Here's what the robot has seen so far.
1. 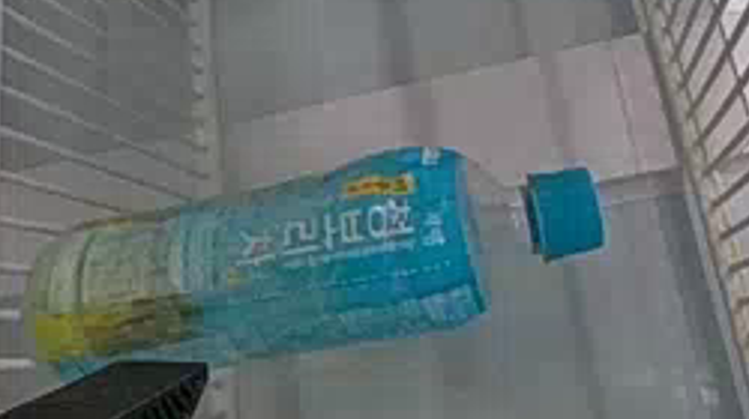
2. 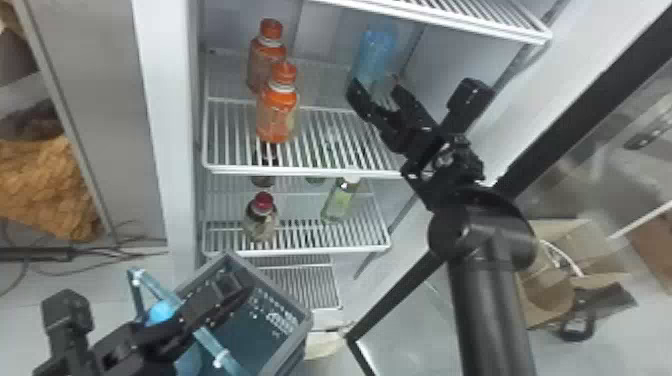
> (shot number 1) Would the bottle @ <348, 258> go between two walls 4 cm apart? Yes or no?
no
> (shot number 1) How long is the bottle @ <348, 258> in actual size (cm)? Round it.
20 cm
